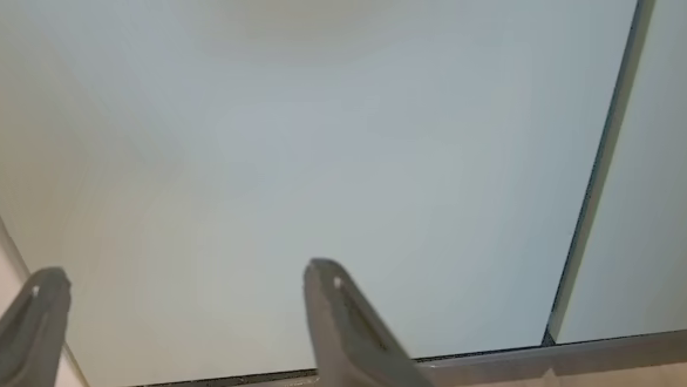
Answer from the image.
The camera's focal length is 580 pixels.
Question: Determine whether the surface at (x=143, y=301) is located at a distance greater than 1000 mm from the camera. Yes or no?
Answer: No

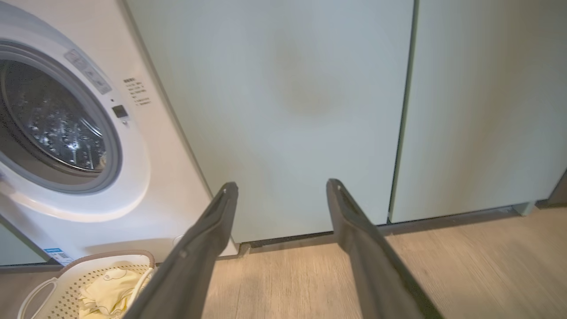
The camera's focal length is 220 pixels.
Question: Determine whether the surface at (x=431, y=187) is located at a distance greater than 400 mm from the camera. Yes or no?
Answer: Yes

